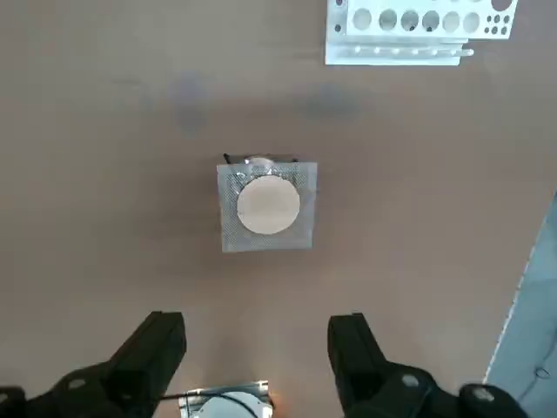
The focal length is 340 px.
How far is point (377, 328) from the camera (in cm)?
73.6
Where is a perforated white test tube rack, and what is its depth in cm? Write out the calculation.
Pixel: (370, 32)
Endpoints: (326, 32), (510, 32)
Span in the image = 510 - 326 = 184 px
True span ≈ 23.8 cm
Depth = focal length * true span / span in the image = 340 * 23.8 / 184 = 44.0 cm
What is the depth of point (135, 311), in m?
0.621
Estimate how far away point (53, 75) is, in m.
0.453
